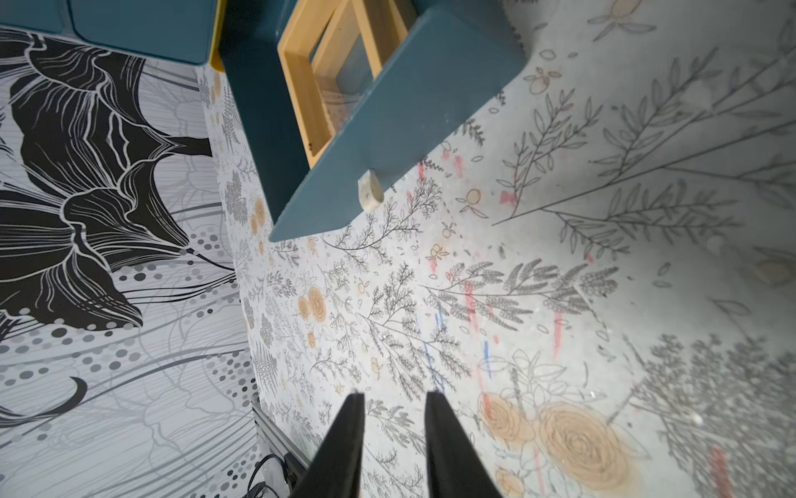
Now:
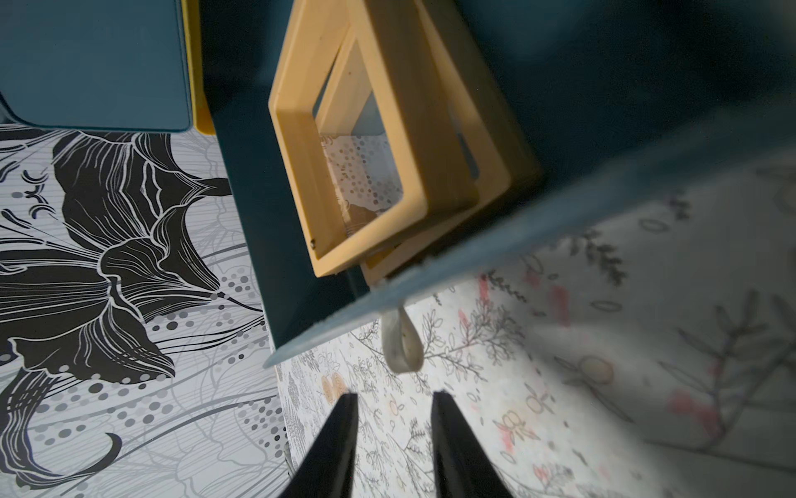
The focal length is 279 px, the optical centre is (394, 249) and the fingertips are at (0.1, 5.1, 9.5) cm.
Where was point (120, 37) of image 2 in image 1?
out of view
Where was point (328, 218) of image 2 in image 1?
[320, 132]
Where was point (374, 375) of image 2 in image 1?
[346, 270]
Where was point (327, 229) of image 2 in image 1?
[319, 139]
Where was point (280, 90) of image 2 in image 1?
[290, 34]
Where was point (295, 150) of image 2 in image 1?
[300, 83]
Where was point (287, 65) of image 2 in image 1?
[300, 11]
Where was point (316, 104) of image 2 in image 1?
[313, 52]
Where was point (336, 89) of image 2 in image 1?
[329, 41]
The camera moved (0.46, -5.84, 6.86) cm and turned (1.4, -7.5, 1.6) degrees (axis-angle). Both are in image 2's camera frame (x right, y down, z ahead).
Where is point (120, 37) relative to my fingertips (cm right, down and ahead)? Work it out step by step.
In image 1: out of view, so can't triangulate
Depth by eye ≈ 12.2 cm
Right of the camera ≈ -12.1 cm
Down from the camera ≈ -8.7 cm
Offset = (right, down, depth) - fingertips = (-12.1, -8.7, 12.2) - (0.1, 5.1, 9.5) = (-12.2, -13.8, 2.7) cm
Would closing now pinch that exact spot? no
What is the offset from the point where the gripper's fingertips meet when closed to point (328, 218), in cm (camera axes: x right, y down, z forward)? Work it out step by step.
In image 1: (320, 132)
Lens distortion: small, but non-square pixels can throw off triangulation
Depth by eye ≈ 14.0 cm
Right of the camera ≈ -3.3 cm
Down from the camera ≈ -1.4 cm
Offset = (right, down, depth) - fingertips = (-3.3, -1.4, 14.0) - (0.1, 5.1, 9.5) = (-3.4, -6.5, 4.5) cm
Would closing now pinch that exact spot? no
